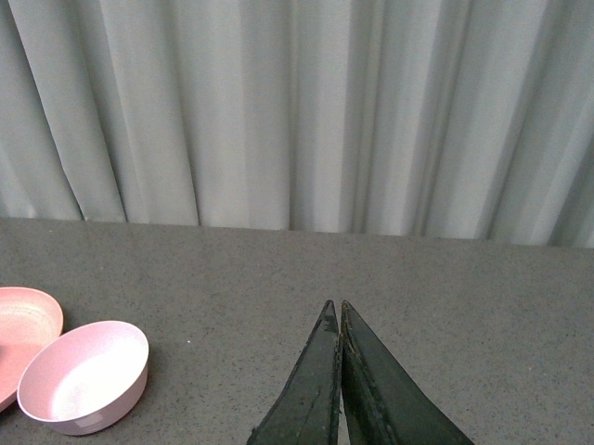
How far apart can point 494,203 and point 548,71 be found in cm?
22.7

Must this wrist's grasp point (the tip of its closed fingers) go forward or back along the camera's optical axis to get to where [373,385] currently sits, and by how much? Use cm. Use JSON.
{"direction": "back", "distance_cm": 3.1}

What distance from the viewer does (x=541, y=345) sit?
0.467m

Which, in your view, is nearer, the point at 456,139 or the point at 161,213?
the point at 456,139

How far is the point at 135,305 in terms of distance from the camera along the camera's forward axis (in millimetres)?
527

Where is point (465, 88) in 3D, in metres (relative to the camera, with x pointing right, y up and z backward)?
(0.273, 0.225, -0.596)

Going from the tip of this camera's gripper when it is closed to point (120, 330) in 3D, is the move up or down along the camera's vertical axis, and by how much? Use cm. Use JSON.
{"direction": "down", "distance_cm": 9.8}

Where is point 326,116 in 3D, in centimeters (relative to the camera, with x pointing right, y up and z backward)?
(4.7, 18.2, -60.7)

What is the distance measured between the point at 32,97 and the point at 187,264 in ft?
1.209

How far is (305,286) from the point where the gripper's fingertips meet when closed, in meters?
0.468

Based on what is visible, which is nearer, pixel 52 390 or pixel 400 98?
pixel 52 390

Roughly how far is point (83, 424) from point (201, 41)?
1.686 ft

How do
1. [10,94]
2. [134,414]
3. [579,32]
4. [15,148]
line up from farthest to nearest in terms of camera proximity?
[15,148], [10,94], [579,32], [134,414]

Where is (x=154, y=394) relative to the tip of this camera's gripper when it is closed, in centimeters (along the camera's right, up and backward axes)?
(-16.6, -16.3, -30.5)

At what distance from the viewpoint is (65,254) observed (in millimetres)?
633

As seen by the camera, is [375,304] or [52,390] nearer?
[52,390]

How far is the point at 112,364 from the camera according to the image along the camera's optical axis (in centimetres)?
42.8

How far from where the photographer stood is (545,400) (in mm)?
400

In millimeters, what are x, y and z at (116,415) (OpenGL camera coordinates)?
(-180, -188, -364)

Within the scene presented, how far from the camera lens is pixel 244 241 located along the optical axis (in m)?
0.670

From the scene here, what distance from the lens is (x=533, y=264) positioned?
24.39 inches

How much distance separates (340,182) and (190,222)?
0.298m

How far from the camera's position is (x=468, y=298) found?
21.36 inches

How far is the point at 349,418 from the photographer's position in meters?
0.085

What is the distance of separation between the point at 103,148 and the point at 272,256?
13.99 inches

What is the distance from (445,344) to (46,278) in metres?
0.597

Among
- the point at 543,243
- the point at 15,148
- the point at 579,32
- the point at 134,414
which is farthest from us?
the point at 543,243
